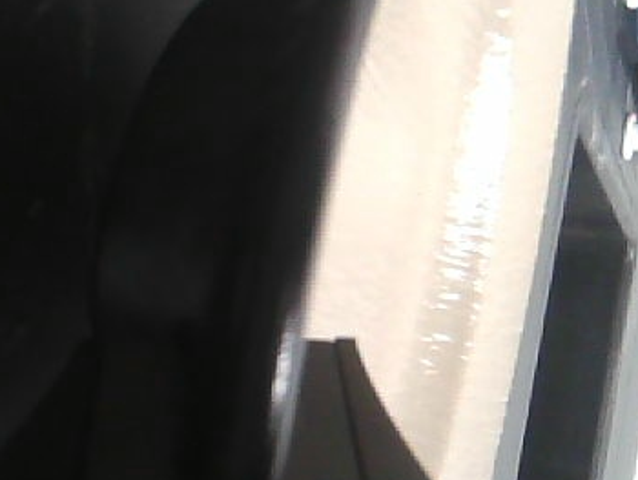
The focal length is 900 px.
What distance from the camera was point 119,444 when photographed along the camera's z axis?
7.6 cm

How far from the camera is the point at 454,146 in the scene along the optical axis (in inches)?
9.39

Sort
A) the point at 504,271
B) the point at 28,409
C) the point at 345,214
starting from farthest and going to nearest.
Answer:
the point at 504,271
the point at 345,214
the point at 28,409

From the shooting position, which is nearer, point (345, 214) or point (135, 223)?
point (135, 223)

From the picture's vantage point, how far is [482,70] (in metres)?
0.237

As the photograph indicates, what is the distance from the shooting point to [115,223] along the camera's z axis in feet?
0.311

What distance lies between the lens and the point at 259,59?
0.368ft

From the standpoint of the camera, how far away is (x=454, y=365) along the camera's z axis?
0.815ft

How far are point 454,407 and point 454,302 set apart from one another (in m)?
0.028

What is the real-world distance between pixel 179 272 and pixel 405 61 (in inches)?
5.20

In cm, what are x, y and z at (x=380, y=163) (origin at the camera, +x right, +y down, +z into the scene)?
(1.4, -1.8, 21.4)

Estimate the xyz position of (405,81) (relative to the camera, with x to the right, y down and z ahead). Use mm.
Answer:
(20, -37, 211)

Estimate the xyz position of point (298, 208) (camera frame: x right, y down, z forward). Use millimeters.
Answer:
(-2, -3, 77)

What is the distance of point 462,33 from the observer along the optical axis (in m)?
0.224

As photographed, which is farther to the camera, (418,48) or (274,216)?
(418,48)

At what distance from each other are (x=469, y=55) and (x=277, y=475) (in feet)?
0.568

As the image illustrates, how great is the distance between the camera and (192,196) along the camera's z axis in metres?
0.095

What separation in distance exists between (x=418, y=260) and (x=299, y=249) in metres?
0.162

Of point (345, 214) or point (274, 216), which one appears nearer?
point (274, 216)

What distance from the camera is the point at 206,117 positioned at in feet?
0.346

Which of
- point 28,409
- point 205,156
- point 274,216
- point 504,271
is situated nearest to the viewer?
point 274,216

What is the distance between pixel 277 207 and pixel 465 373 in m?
0.184
